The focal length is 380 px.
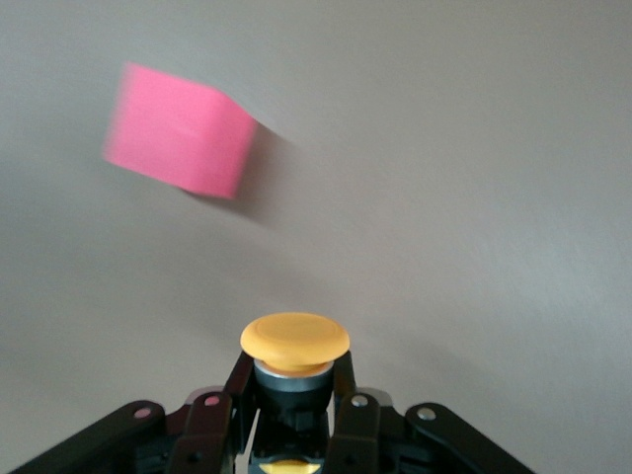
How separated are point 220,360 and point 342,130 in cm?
18.7

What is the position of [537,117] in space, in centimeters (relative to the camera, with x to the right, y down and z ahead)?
(13.7, -7.8, 23.8)

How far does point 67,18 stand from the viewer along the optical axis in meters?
0.29

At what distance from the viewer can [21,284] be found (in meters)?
0.31

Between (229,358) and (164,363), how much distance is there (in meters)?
0.05

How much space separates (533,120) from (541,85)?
0.02 m

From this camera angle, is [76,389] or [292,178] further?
[76,389]

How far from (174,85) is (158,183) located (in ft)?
0.30

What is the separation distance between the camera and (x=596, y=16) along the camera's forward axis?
229mm

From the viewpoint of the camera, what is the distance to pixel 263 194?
0.27 metres

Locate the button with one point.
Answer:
(294,342)

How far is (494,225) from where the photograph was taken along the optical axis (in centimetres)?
24.6

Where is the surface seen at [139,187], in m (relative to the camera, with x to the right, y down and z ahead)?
(-0.134, -0.040, 0.285)

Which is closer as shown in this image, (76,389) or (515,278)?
(515,278)

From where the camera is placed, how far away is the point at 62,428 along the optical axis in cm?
31.0

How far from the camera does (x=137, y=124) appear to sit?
8.58 inches

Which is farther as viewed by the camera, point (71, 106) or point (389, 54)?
point (71, 106)

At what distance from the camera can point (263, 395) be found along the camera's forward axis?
0.432 ft
